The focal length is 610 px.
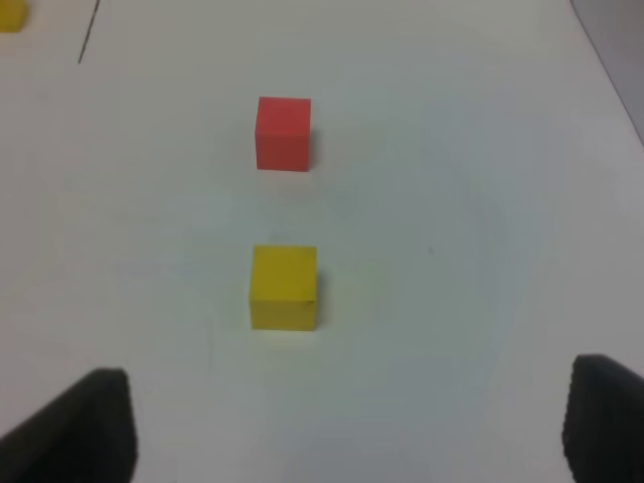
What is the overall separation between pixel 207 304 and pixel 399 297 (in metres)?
0.13

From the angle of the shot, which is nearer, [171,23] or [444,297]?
[444,297]

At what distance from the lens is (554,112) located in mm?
544

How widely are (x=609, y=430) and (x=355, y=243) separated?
13.46 inches

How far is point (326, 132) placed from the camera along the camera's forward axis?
0.51 m

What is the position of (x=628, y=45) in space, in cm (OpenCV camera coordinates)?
(27.3, -17.6, 55.5)

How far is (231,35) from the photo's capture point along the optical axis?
1.932 feet

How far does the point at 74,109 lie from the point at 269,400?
307 millimetres

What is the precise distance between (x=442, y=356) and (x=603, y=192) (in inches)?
8.13

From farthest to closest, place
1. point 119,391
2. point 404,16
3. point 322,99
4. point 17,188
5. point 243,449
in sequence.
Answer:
point 404,16 → point 322,99 → point 17,188 → point 243,449 → point 119,391

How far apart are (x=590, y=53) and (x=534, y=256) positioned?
27.1 centimetres

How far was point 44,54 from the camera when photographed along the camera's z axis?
0.56m

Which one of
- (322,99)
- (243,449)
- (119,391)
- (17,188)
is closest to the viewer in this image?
(119,391)

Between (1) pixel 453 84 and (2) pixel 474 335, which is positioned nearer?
(2) pixel 474 335

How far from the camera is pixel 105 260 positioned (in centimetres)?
42.2

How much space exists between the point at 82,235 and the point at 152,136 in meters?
0.11

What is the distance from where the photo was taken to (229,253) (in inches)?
17.00

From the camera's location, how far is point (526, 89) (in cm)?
56.3

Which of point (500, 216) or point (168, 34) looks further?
point (168, 34)

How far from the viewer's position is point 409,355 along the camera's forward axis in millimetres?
390

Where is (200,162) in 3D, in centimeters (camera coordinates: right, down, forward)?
(-9.7, -6.3, 48.4)

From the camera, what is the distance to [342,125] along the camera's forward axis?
20.49 inches

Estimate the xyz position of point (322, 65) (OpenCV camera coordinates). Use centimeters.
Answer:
(-0.2, -16.3, 56.8)
